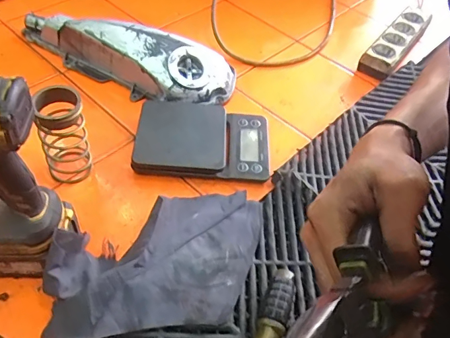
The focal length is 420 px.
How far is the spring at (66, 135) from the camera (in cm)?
53.7
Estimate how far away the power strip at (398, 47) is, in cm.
82.5
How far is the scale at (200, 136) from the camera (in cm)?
62.9
